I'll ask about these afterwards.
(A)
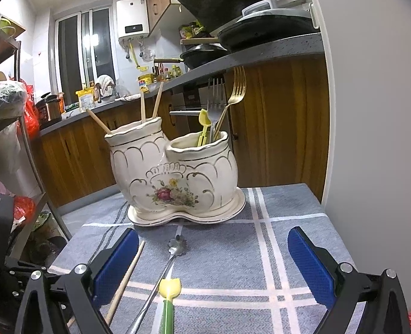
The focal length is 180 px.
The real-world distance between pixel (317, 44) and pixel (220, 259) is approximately 0.401 metres.
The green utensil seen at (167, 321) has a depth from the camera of 0.125 metres.
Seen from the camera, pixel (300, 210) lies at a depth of 0.245 metres.
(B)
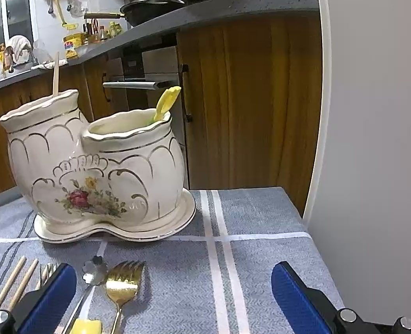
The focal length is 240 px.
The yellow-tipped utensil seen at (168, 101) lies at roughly 0.184 metres from the camera.
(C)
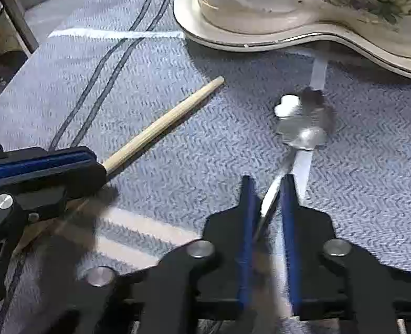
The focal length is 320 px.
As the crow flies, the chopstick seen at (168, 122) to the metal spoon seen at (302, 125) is 0.064 metres.
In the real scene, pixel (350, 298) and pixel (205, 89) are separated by 0.126 metres, point to point.
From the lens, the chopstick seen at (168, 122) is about 0.158 metres away.
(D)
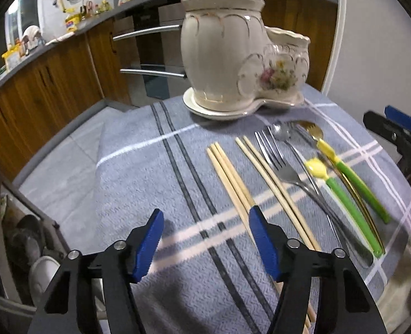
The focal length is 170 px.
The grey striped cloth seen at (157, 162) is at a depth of 0.168 metres.
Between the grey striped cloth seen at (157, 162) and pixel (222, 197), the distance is 0.074 metres.
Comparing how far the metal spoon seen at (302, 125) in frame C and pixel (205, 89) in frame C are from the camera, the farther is pixel (205, 89) in frame C.
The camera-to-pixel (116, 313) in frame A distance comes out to 0.133 metres.
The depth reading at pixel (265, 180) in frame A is 0.575 metres.
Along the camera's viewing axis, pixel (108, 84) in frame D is 1.041 metres out.
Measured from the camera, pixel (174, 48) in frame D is 0.567 metres away.
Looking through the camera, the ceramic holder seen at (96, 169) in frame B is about 0.183 metres away.
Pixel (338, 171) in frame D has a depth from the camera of 0.153 metres.
